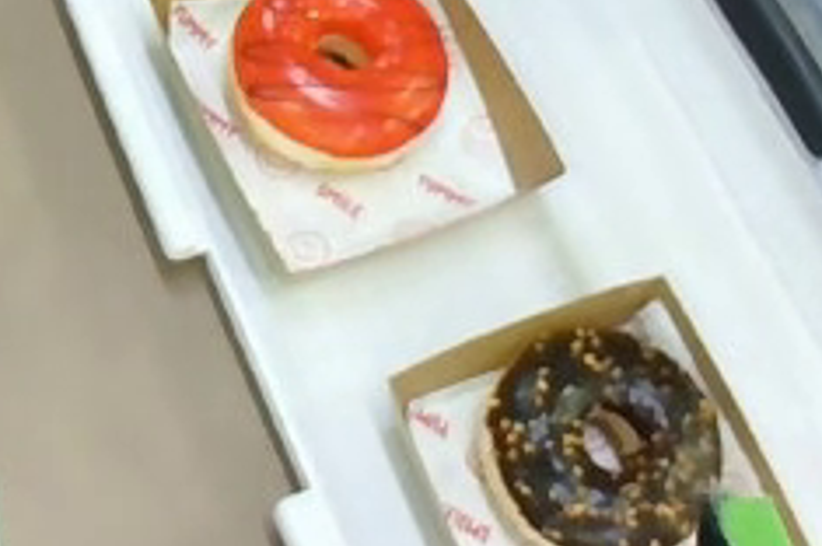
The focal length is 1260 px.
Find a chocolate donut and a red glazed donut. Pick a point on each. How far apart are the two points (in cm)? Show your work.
Chocolate donut: pixel (603, 446), depth ≈ 45.0 cm
Red glazed donut: pixel (337, 50), depth ≈ 51.0 cm
Offset in the image plane ≈ 17.9 cm
Depth offset = 51.0 − 45.0 = 6.0 cm
Total distance = √(offset in the image plane² + depth offset²) = √(17.9² + 6.0²) = 18.9 cm
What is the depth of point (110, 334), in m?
0.47
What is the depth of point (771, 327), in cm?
52.5
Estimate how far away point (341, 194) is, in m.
0.51
